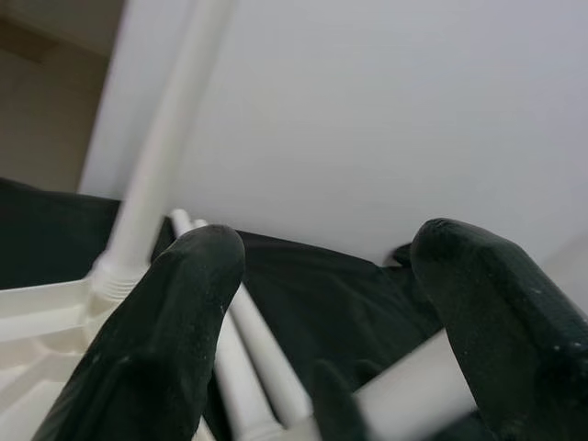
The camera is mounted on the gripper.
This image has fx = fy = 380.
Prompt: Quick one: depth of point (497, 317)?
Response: 6.6 cm

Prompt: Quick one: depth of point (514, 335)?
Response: 6.2 cm

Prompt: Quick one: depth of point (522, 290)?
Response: 6.4 cm

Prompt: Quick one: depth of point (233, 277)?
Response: 8.8 cm

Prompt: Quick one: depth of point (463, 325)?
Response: 7.6 cm

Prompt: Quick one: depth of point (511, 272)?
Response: 6.8 cm

